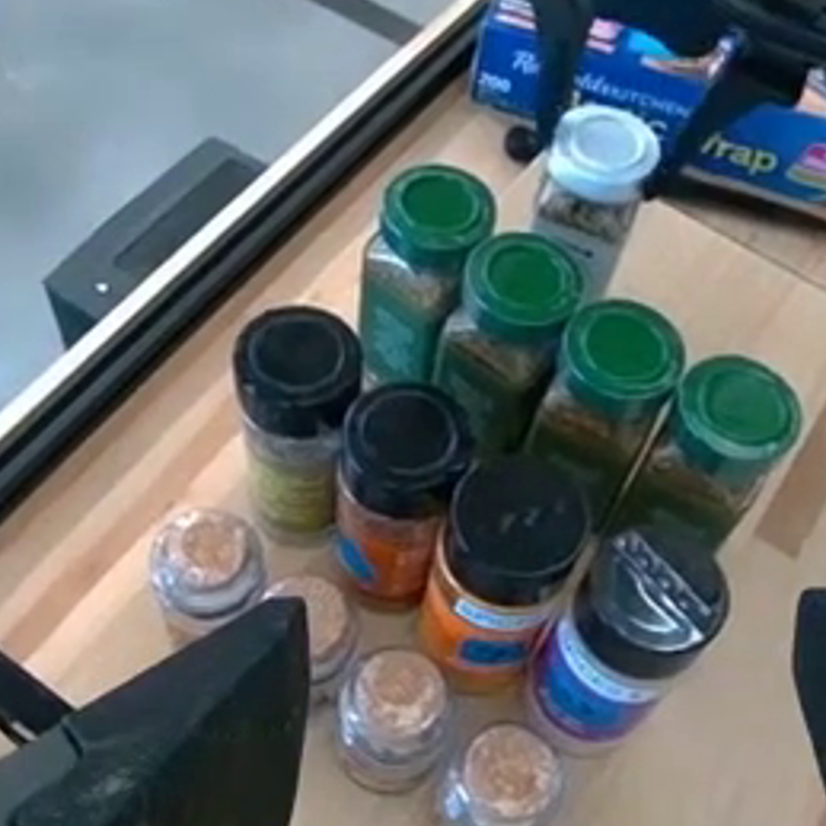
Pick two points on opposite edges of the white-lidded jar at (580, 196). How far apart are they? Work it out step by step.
Real size ≈ 3.9 cm
Endpoints: (542, 181), (634, 218)
Apparent size = √((634 − 542)² + (218 − 181)²) = 99 px
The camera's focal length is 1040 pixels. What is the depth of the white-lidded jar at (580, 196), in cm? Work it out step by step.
Depth = focal length × real size / apparent size = 1040 × 3.9 / 99 = 41.0 cm
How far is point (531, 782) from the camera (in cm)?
33.3
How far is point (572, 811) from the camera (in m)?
0.429
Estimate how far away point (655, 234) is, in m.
0.549
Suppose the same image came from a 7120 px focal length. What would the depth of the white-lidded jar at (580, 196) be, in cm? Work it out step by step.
Depth = focal length × real size / apparent size = 7120 × 3.9 / 99 = 280.5 cm
